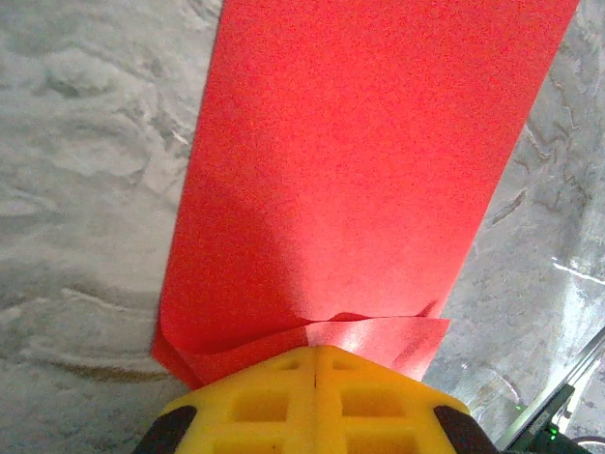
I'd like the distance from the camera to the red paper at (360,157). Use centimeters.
7.8 cm
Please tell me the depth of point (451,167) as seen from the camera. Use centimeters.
10.1 cm
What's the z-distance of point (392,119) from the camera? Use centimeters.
8.0 cm
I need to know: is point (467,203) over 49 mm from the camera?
yes
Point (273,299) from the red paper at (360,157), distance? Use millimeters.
34 mm
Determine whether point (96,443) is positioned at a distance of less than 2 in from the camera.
no
